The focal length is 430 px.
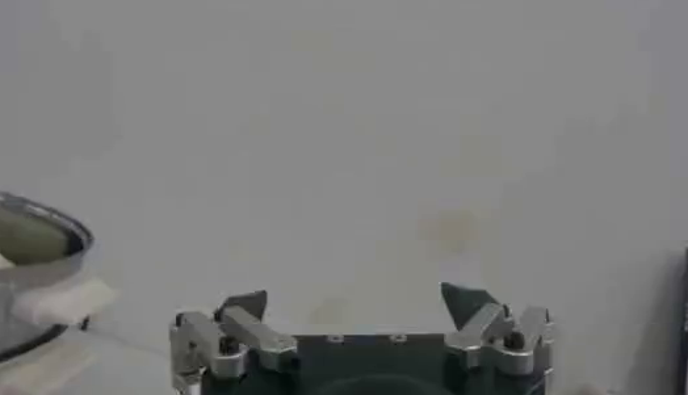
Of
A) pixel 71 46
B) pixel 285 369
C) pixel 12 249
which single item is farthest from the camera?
pixel 71 46

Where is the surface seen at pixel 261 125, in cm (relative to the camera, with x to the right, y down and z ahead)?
(-12.8, -11.2, 66.3)

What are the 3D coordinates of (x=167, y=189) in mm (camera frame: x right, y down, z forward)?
(-277, -12, 666)

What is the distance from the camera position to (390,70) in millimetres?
660

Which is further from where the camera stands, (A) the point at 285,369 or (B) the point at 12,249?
(B) the point at 12,249

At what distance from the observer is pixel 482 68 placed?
66.0 cm

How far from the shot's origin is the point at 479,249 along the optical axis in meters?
0.679

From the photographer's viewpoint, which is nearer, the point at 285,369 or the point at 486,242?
the point at 285,369

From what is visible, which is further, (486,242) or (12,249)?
(486,242)

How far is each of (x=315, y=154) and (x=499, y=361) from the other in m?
0.559

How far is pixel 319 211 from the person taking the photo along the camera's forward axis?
26.47 inches

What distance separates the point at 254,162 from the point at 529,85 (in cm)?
44.3

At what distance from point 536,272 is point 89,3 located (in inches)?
32.05

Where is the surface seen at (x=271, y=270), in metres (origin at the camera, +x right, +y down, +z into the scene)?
(-0.115, 0.116, 0.677)

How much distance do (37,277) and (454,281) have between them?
552 mm

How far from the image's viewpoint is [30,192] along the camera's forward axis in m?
0.658

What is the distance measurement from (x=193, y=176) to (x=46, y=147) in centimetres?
23.5

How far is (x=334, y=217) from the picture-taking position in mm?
673

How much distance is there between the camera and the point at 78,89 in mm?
652

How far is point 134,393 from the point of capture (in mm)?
557

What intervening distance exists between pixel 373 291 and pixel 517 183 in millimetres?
283

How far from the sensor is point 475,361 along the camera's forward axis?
0.127m

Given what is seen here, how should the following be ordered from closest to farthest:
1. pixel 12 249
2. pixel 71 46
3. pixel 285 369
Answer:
pixel 285 369, pixel 12 249, pixel 71 46
